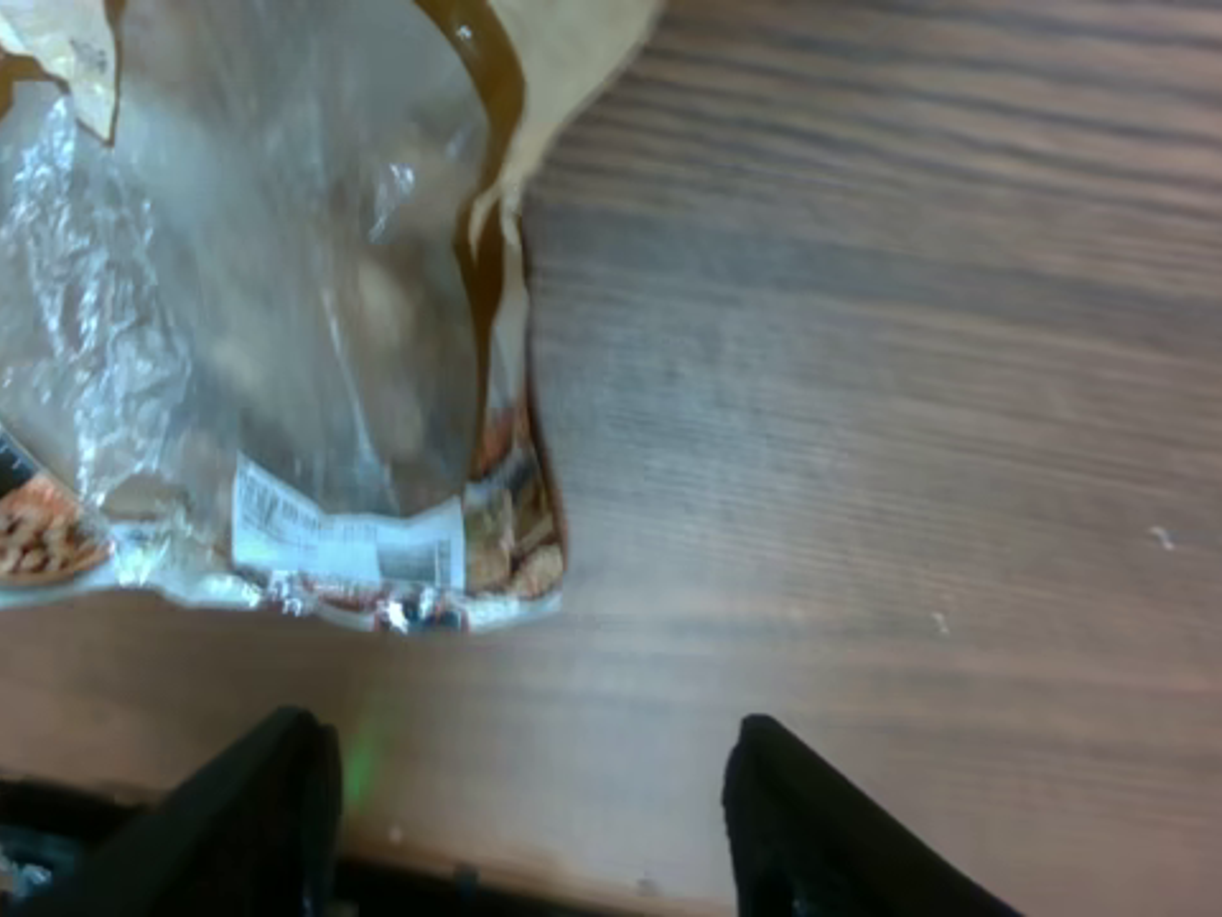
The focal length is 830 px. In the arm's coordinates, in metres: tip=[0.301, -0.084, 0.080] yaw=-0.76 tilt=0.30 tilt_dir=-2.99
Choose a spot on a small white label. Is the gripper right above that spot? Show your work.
Small white label: pixel (365, 548)
Spot straight below the gripper: (605, 352)
Gap right in the picture ≈ -0.040 m
Gap up in the picture ≈ -0.029 m
Picture right, in the arm's axes = (cos(yaw), sin(yaw)) = (cos(-0.76), sin(-0.76)) = (0.725, -0.689)
Picture up, in the arm's axes = (-sin(yaw), cos(yaw)) = (0.689, 0.725)
Move = gap right × picture right + gap up × picture up = -0.040 × (0.725, -0.689) + (-0.029) × (0.689, 0.725) = (-0.049, 0.007) m
Target = tip + move = (0.301, -0.084) + (-0.049, 0.007) = (0.252, -0.077) m
Distance to move = √((-0.049)² + 0.007²) = 0.049 m
Lined up (within 0.02 m)? 0.049 ≥ 0.02, so no
